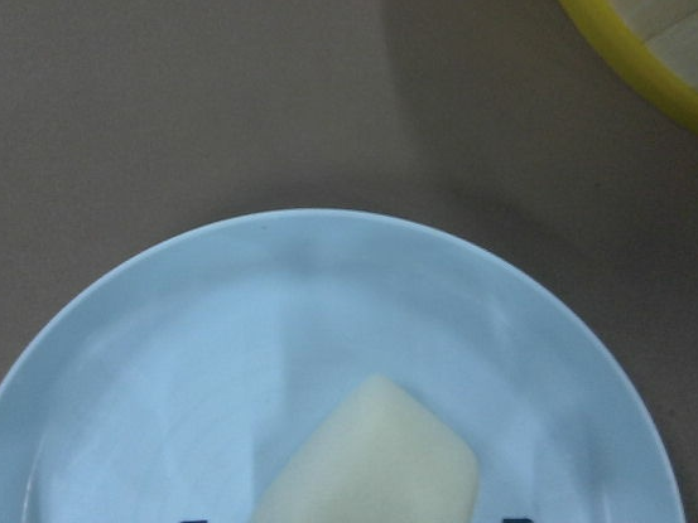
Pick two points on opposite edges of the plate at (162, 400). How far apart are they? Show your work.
Real size ≈ 14.9 cm
Opposite edges: (14, 366), (617, 366)
Apparent size = 617 − 14 = 603 px
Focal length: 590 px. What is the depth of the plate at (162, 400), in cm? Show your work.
Distance = focal length × real size ÷ apparent size = 590 × 14.9 ÷ 603 = 14.6 cm
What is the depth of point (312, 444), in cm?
15.2
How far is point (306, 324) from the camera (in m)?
0.161
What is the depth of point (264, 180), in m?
0.168
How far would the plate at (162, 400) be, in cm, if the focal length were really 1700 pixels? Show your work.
Distance = focal length × real size ÷ apparent size = 1700 × 14.9 ÷ 603 = 42.0 cm
